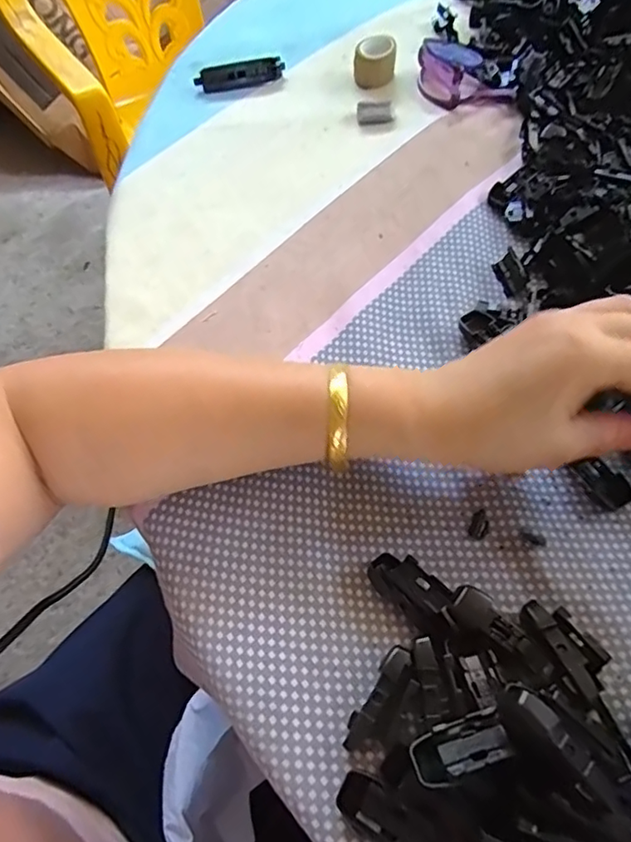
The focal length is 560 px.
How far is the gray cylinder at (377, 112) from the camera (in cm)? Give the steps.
Edges: (356, 114), (392, 111)
Physical span ≈ 2.9 cm
Span in the image = √((392 - 356)² + (114 - 111)²) = 36 px
Depth = focal length × physical span / span in the image = 560 × 2.9 / 36 = 45.1 cm
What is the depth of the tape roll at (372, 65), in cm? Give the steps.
Edges: (375, 35), (375, 88)
Physical span ≈ 4.5 cm
Span in the image = 88 - 35 = 53 px
Depth = focal length × physical span / span in the image = 560 × 4.5 / 53 = 47.5 cm
